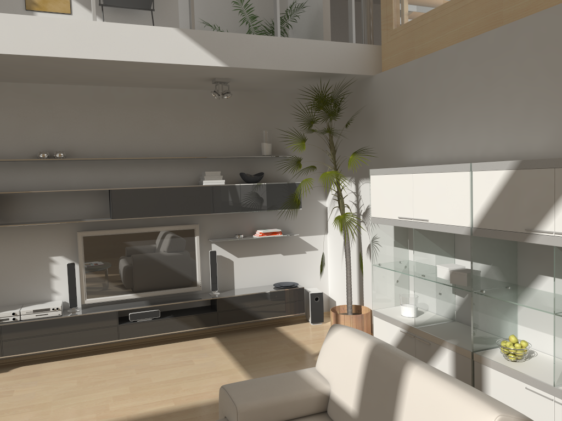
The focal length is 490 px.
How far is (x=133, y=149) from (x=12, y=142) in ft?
3.66

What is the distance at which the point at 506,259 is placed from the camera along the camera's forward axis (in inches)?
130

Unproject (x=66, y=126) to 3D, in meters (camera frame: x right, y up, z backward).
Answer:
(-2.13, 0.83, -4.83)

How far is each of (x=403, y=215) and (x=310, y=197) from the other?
2101 millimetres

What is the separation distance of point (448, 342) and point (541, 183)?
136 centimetres

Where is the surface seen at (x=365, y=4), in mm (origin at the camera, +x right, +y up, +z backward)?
(875, 2131, -5020)

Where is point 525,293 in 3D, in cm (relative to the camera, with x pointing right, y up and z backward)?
(156, -53, -311)

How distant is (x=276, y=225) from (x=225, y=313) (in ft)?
3.90

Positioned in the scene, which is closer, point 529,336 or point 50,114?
point 529,336

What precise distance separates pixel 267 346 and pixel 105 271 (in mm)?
1814

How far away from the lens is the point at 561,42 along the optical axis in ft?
9.70

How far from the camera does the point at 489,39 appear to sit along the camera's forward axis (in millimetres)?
3469

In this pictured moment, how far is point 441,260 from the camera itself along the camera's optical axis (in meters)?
3.87

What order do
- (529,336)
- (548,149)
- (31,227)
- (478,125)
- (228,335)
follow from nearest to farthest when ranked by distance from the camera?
(548,149) → (529,336) → (478,125) → (31,227) → (228,335)

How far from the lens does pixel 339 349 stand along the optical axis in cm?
262

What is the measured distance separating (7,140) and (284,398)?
3757 mm

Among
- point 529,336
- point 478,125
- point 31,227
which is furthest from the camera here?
point 31,227

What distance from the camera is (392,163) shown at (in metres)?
4.64

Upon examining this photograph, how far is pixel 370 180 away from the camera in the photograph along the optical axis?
4.27 meters

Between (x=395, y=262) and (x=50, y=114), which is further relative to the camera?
(x=50, y=114)

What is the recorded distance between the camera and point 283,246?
5.76m

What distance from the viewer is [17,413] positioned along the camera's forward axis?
3.66m

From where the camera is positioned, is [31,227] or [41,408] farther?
[31,227]
